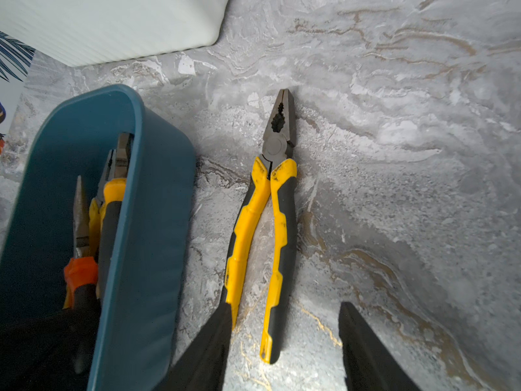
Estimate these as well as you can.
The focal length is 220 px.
Would someone who claims the dark teal storage box seen at (76, 137) lies right of the image centre be mistaken?
yes
Which way should the dark teal storage box seen at (76, 137) slide to reach the farther side edge of the photo, right or left?
right
